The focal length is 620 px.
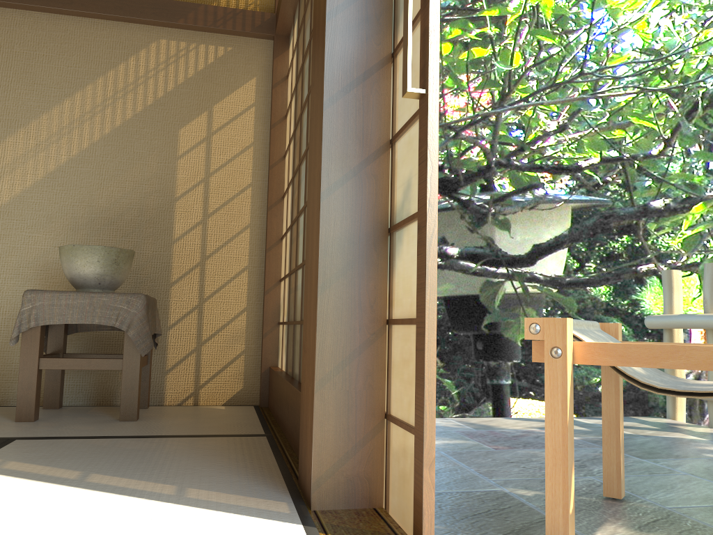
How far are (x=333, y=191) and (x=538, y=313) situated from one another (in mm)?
6347

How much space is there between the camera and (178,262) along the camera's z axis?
3592 millimetres

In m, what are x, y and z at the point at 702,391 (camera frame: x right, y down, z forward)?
(0.87, 0.31, 1.54)

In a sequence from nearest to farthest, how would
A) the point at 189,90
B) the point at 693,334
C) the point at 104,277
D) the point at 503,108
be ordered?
the point at 104,277 < the point at 189,90 < the point at 693,334 < the point at 503,108

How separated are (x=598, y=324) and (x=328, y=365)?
3.37 feet

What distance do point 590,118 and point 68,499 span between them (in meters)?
7.22

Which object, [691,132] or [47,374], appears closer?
[47,374]

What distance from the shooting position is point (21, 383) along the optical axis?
2.77 m

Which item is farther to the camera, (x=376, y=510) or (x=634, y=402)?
(x=634, y=402)

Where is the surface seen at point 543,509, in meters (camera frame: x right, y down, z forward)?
(0.60, 0.77, 1.97)

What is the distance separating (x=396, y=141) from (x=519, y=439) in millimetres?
2150

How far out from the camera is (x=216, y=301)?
362 cm

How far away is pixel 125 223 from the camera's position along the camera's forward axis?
140 inches

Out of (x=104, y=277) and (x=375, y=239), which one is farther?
(x=104, y=277)

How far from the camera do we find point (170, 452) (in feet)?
7.15

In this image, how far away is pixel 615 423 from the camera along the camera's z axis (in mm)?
2123

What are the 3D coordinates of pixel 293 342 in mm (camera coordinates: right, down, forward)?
(-291, 346, 2853)

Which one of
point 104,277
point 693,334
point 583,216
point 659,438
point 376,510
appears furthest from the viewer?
point 583,216

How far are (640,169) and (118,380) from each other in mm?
6022

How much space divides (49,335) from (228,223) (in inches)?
44.7

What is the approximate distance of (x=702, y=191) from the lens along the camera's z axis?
21.5 feet

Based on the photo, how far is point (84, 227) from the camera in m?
3.50

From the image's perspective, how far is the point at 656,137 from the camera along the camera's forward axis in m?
6.91
